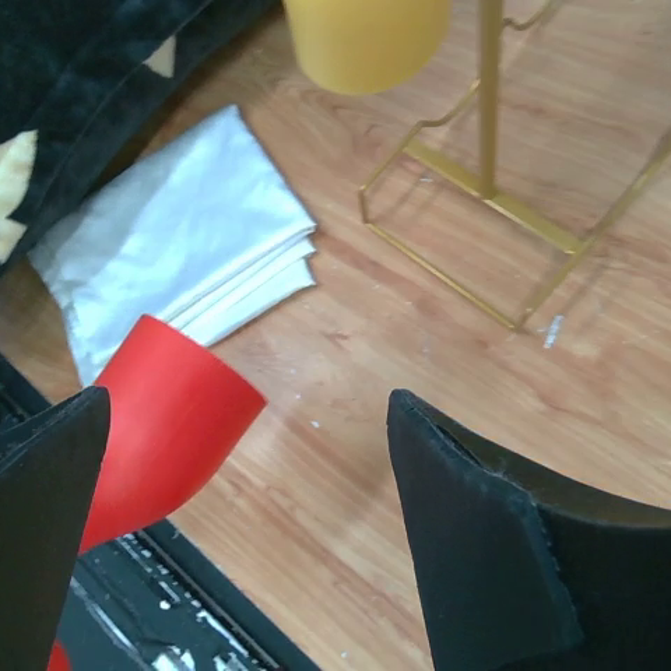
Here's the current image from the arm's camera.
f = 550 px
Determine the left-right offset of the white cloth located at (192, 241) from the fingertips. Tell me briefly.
Measured left/right from the fingertips, the white cloth located at (192, 241) sits 6.3 centimetres left.
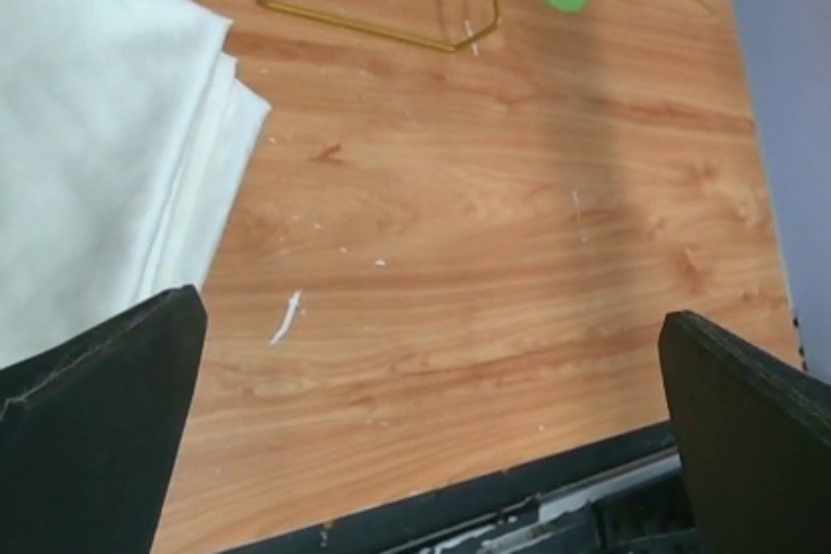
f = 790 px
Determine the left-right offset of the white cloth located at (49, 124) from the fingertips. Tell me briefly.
Measured left/right from the fingertips, the white cloth located at (49, 124) sits 17.8 centimetres left.
